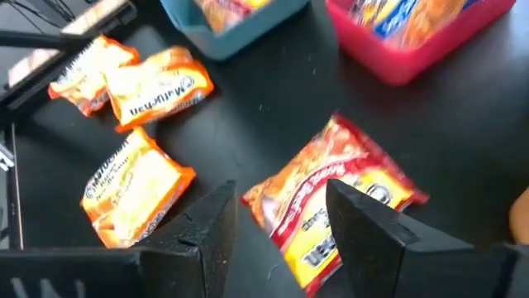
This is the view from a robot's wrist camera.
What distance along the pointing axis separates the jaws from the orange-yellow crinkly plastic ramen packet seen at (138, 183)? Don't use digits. Eighteen centimetres
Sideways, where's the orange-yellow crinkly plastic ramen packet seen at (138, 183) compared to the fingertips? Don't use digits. Left by sixteen centimetres
